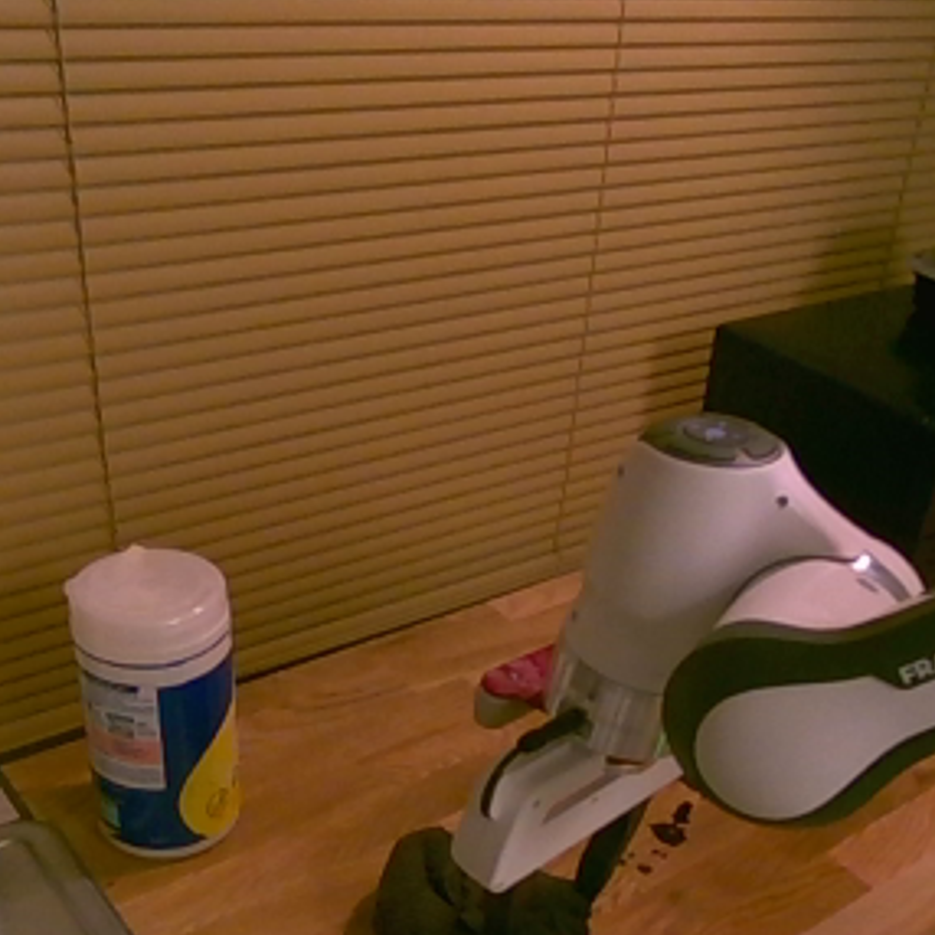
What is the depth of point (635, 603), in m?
0.650
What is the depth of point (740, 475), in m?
0.613
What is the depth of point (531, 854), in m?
0.707
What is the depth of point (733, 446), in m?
0.626
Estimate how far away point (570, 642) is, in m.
0.697
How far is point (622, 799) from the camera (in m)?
0.762
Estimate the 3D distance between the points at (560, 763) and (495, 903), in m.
0.132
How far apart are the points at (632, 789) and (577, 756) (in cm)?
8.3
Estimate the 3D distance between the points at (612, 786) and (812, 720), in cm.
21.2
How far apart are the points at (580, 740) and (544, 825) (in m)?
0.050
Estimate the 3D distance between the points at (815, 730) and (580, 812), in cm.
20.8
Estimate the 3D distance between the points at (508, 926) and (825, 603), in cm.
30.1
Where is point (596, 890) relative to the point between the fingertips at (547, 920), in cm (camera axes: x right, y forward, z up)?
3.3, 2.0, 1.5
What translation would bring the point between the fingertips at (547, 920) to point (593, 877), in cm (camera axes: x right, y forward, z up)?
3.0, 1.8, 2.4
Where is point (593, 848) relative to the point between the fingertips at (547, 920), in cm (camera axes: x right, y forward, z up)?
3.0, 1.0, 4.4
